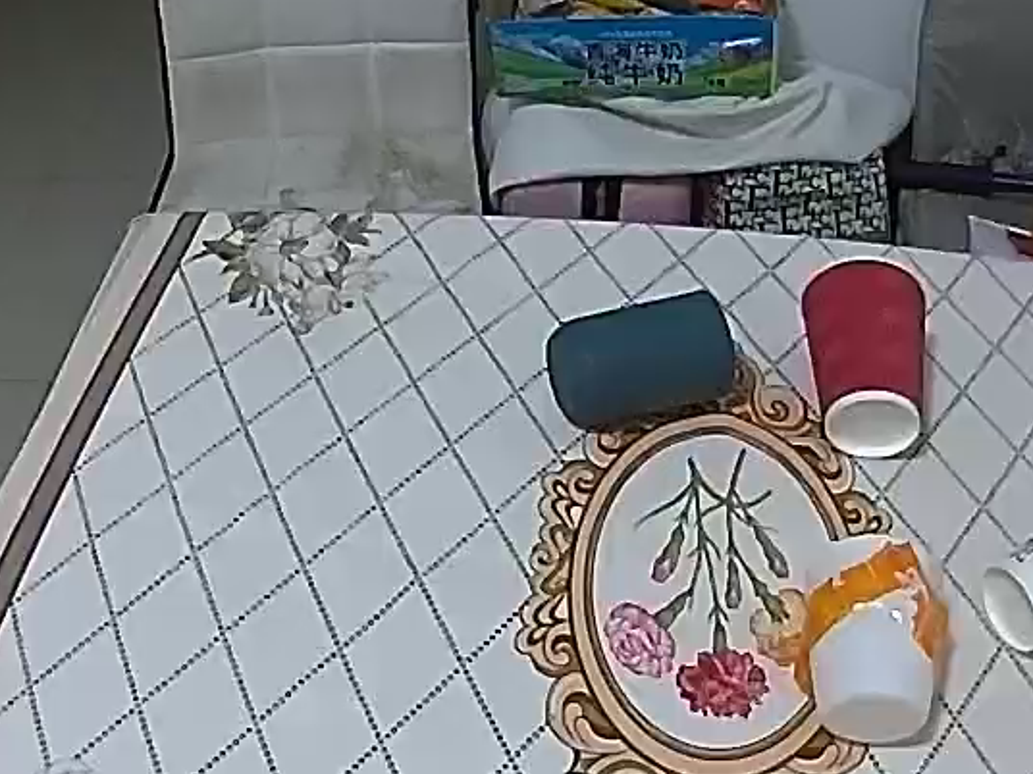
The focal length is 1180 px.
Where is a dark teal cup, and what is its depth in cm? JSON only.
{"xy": [640, 359], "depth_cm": 70.1}
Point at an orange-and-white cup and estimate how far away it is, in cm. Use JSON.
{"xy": [877, 638], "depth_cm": 55.7}
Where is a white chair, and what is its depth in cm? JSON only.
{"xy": [318, 18], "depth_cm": 135.9}
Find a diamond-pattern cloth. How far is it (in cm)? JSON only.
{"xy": [280, 711], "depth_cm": 61.5}
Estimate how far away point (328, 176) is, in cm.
143.3
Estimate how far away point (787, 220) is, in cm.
134.6
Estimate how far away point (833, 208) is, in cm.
133.8
